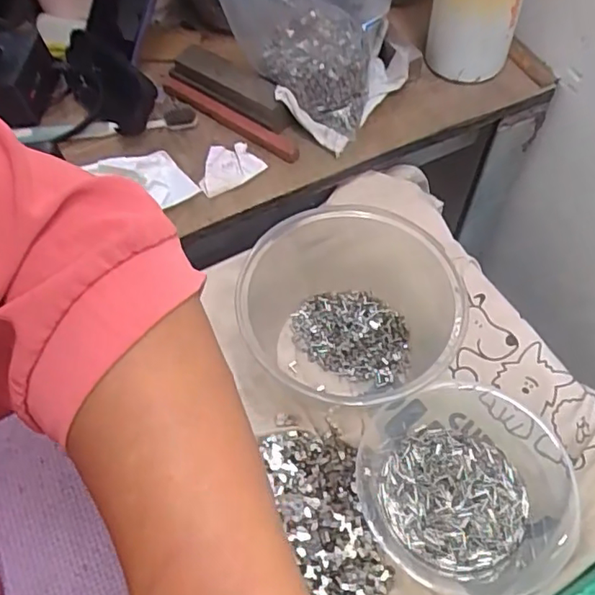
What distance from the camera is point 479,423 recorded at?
397 millimetres

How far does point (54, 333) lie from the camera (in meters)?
0.187

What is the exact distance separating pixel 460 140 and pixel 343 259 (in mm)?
162

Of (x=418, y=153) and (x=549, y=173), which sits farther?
(x=549, y=173)

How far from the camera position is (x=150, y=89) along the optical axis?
1.521 feet

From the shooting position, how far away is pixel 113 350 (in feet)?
0.613

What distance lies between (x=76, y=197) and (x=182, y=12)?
1.415 feet

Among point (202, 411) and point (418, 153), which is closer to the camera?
point (202, 411)

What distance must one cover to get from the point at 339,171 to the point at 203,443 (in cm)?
33.7

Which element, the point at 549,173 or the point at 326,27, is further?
the point at 549,173

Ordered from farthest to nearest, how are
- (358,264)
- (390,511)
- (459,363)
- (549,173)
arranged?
(549,173) > (358,264) > (459,363) > (390,511)

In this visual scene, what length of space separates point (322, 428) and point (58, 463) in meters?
0.180

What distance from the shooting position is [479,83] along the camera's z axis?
0.512 meters

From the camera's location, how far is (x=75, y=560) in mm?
360

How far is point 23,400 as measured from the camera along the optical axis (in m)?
0.201

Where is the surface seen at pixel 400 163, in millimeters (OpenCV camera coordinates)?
(90, -118, 505)

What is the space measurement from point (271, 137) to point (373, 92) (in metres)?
0.109

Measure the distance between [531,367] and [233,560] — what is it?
0.314 metres

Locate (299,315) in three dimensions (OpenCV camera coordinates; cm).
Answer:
(0.1, 1.4, 43.8)

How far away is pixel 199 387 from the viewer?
0.191 meters

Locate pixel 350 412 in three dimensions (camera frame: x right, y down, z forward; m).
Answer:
(0.036, 0.078, 0.392)

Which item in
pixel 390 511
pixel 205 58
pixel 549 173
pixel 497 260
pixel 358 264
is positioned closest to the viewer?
pixel 390 511

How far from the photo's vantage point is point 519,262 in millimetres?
646
